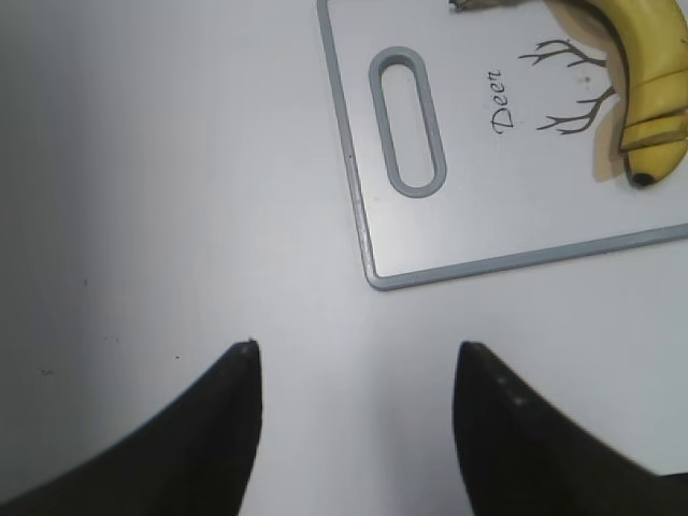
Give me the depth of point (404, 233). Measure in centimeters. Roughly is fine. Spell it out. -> thirty-five centimetres
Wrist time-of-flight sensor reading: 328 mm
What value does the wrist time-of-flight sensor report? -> 328 mm
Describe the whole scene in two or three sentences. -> A white board with a grey border and a grey rounded outline lies on a pale surface, marked with the word "Deer" and dark antler-like drawings. A yellow banana-shaped object with a dark tip lies at the upper right, over a tan patch on the board. Two dark gripper fingers, blurry and spread apart, come in from the bottom edge.
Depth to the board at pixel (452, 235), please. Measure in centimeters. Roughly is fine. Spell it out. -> thirty-five centimetres
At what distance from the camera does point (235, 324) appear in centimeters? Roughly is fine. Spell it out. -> thirty-six centimetres
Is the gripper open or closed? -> Open
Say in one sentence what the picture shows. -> A robot's dark gripper fingers reach over a pale surface with a white, grey-bordered board on which a yellow banana-shaped object rests.
